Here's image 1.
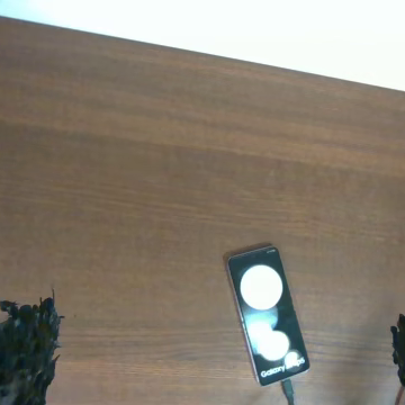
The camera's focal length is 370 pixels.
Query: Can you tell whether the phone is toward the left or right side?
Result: right
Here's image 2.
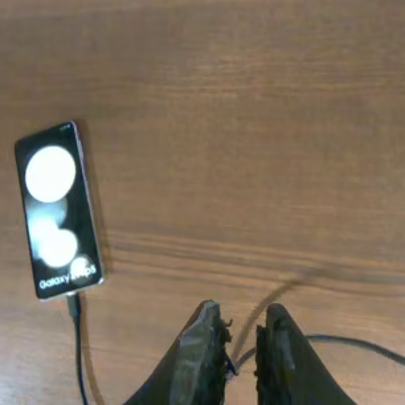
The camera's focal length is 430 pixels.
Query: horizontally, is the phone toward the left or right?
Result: left
